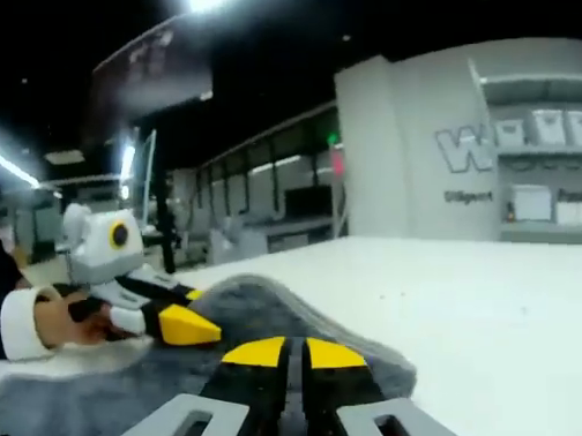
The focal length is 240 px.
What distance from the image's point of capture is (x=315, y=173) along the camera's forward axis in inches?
155.25

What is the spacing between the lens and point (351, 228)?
110.76 inches

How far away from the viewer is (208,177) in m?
5.591

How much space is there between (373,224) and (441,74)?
1.932 metres

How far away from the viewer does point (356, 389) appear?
63mm

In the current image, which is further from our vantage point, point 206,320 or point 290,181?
point 290,181

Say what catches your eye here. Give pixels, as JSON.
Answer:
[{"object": "towel", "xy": [64, 413]}]

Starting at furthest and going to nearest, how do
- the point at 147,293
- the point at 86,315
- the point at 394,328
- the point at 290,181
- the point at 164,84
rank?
the point at 290,181, the point at 164,84, the point at 394,328, the point at 147,293, the point at 86,315

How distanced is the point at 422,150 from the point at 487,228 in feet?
3.540

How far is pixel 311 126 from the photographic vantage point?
3.895 metres

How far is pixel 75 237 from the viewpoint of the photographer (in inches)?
6.54

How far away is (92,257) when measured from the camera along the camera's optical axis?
0.172 m

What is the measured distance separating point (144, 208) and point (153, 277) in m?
0.370

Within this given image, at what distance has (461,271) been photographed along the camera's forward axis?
428 millimetres

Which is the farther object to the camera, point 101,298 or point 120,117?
point 120,117

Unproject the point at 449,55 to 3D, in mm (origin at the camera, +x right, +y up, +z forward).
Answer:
(1767, 1822, 1846)

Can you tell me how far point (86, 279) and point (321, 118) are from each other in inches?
157.43

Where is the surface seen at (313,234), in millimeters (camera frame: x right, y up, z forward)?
(251, -186, 2719)
